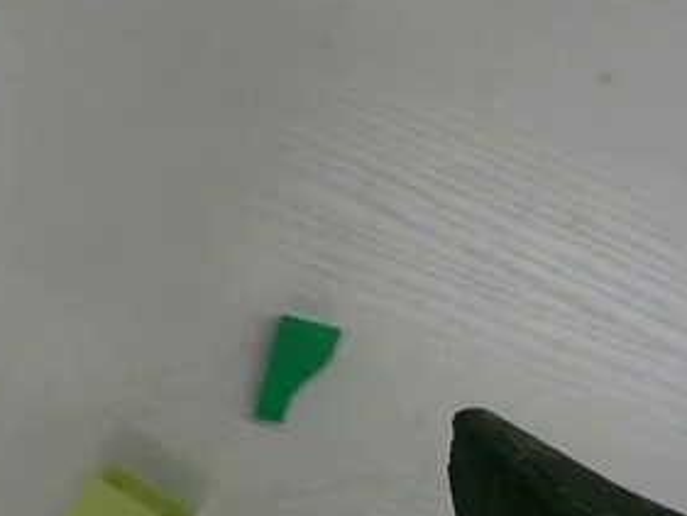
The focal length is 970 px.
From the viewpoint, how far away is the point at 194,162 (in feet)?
0.996

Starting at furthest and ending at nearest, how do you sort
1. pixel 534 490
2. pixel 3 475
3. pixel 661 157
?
pixel 661 157 → pixel 3 475 → pixel 534 490

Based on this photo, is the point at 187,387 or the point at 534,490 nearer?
the point at 534,490

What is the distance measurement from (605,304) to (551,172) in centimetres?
4.3

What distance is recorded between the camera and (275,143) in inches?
12.03

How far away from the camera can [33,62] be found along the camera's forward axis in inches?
12.01

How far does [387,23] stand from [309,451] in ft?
0.444

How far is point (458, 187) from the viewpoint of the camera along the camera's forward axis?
30.6 centimetres

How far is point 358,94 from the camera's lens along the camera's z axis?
308 millimetres

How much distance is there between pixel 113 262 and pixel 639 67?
173 millimetres

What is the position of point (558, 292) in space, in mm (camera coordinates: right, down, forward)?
(64, 11, 304)

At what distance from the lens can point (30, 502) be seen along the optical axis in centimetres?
28.9

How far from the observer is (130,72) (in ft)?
1.004

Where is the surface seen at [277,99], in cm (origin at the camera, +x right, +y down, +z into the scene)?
(-2.1, -5.0, 30.7)

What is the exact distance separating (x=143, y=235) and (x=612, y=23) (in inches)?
6.26

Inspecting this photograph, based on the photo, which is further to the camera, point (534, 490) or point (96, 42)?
point (96, 42)

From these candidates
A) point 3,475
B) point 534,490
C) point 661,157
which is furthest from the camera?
point 661,157

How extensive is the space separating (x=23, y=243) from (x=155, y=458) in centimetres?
8.0

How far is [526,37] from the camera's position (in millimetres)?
313

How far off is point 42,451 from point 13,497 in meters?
0.017

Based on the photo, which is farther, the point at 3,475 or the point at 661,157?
the point at 661,157

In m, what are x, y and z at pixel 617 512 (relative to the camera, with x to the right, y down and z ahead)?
(0.028, 0.026, 0.103)

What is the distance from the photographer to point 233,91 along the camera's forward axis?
30.7cm
